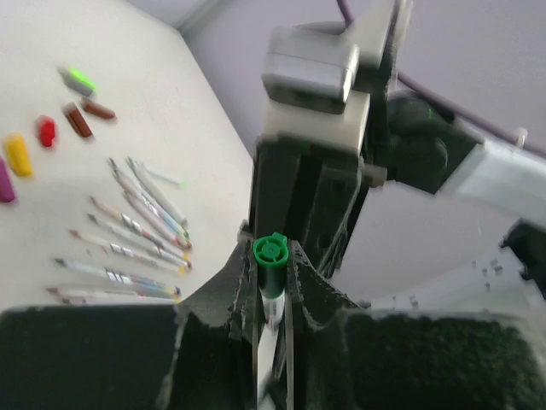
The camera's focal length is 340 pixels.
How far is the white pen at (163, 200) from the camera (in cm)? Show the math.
True span ≈ 11.1 cm
Edge pixels: (128, 158), (183, 225)
Span in the image = √((183 - 128)² + (225 - 158)²) = 87 px
Distance from the camera = focal length · true span / span in the image = 340 · 11.1 / 87 = 43.4 cm
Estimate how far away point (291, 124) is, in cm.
17.0
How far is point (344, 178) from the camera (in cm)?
17.4
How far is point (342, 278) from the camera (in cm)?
80.1
